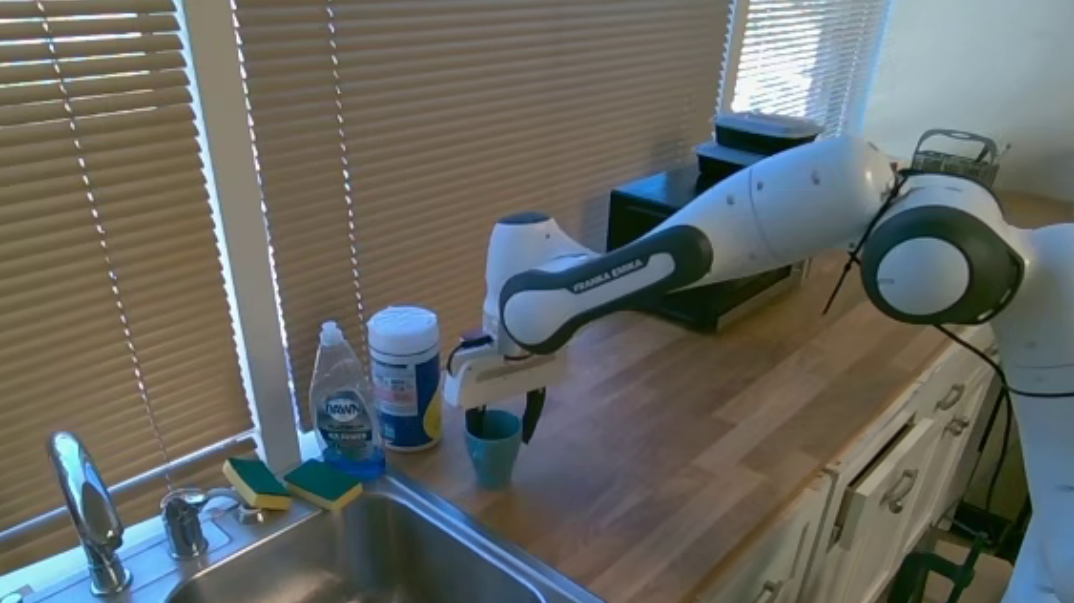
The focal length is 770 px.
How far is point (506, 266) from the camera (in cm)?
96.4
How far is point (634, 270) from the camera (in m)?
0.799
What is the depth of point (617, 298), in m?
0.819
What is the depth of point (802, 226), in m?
0.733
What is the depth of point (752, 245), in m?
0.763
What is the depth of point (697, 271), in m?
0.775
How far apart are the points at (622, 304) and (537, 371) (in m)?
0.282
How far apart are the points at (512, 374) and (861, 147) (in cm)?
50.7
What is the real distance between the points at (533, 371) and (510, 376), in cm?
4.0
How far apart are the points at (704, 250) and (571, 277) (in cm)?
14.3
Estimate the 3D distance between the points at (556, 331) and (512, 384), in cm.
21.7
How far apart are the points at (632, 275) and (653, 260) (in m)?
0.027
